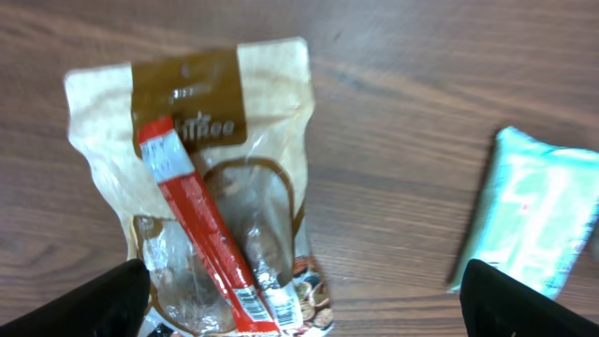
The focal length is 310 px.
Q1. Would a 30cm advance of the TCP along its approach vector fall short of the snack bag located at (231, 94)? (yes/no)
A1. No.

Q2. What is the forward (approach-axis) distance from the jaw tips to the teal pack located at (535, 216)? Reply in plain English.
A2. 10.5cm forward.

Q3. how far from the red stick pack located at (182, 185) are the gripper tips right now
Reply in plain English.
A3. Around 11.0cm, I'd say.

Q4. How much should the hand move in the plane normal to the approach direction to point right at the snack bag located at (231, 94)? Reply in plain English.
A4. Needs 4.3cm to the left and 3.0cm up to point at the snack bag located at (231, 94).

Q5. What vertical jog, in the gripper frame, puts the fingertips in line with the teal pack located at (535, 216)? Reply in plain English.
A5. The up/down offset of the teal pack located at (535, 216) from the tool axis, in the gripper frame, is 5.1cm down.

